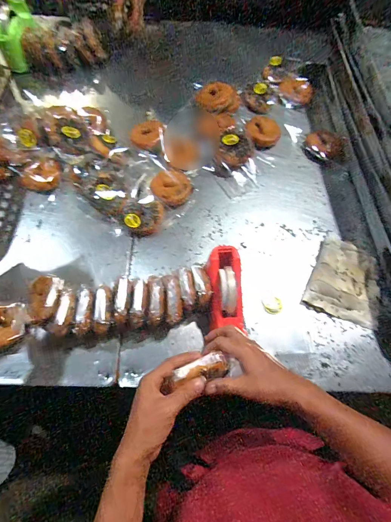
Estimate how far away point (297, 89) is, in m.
0.92
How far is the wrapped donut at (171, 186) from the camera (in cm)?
74.8
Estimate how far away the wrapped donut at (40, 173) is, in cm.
74.9
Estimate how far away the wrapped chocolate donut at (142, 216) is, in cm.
72.8
